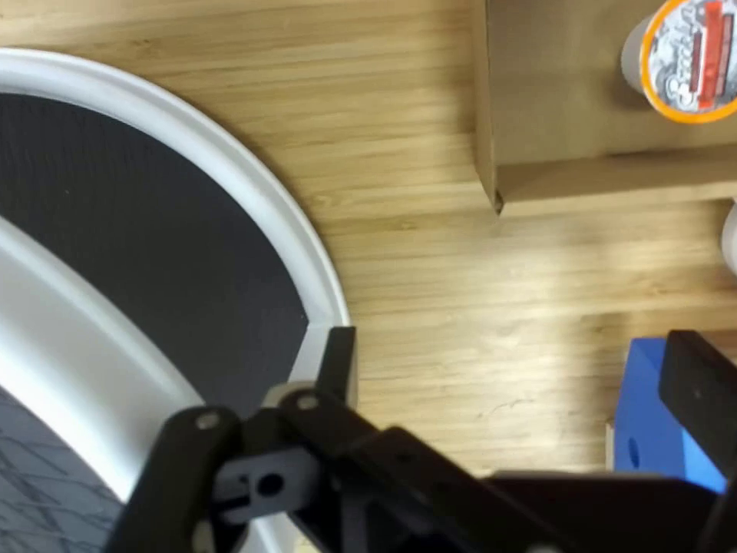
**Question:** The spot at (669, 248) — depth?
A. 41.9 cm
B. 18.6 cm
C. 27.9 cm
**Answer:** C

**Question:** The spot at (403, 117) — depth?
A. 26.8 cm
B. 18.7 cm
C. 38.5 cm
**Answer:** A

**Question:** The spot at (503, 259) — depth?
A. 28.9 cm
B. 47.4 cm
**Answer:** A

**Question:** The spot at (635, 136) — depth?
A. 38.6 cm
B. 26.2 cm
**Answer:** B

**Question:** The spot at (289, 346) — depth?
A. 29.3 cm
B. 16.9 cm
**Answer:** A

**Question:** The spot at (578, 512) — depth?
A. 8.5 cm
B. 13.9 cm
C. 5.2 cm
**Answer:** A

